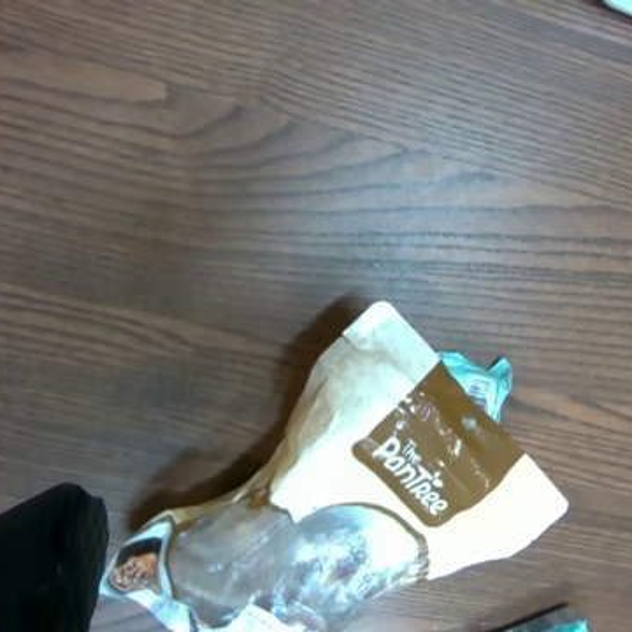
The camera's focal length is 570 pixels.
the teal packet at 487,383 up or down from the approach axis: down
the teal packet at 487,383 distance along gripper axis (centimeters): 21.0
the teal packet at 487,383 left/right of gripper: right
